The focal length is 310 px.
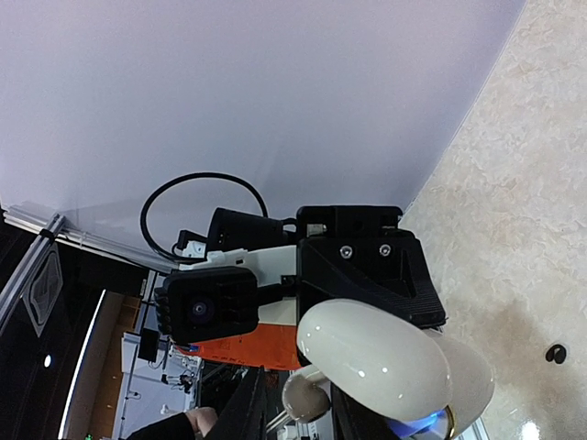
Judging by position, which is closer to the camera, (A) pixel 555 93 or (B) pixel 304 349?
(B) pixel 304 349

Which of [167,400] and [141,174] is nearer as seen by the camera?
[141,174]

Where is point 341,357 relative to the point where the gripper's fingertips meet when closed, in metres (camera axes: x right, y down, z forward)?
(0.009, -0.021, -0.028)

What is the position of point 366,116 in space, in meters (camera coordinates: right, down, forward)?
(0.131, -0.186, 0.542)

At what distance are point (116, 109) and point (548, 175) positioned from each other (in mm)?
702

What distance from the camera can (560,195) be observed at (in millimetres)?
302

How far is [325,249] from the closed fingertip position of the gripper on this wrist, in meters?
0.068

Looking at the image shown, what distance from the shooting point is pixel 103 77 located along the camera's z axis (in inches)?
17.46

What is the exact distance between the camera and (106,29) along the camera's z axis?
396 mm

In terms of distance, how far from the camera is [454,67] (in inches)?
19.28

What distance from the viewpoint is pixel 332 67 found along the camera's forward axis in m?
0.487

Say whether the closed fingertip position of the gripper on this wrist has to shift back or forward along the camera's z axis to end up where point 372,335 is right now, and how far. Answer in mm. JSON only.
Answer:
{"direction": "back", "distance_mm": 28}

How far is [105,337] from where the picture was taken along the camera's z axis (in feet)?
13.050

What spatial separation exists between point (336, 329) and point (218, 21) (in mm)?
510

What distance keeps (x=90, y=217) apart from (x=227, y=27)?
1.683ft

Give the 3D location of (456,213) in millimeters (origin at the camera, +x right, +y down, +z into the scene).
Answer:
(275, -9, 486)

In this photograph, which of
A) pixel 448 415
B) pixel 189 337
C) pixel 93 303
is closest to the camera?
pixel 448 415

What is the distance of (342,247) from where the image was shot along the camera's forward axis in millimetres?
151

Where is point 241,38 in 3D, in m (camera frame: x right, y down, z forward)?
(-0.086, -0.292, 0.447)

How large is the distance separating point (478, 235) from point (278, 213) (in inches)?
15.54

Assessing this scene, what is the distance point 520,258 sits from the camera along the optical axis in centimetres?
34.5

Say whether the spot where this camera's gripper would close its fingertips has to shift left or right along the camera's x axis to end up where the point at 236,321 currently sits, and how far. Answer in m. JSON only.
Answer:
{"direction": "left", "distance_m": 0.032}

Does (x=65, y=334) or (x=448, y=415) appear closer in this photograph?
(x=448, y=415)

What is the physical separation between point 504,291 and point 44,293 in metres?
4.383

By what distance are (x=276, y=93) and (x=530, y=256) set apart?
18.41 inches

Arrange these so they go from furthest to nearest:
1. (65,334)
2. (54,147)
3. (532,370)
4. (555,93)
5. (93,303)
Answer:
1. (93,303)
2. (65,334)
3. (54,147)
4. (555,93)
5. (532,370)

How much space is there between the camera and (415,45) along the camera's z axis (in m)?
0.468
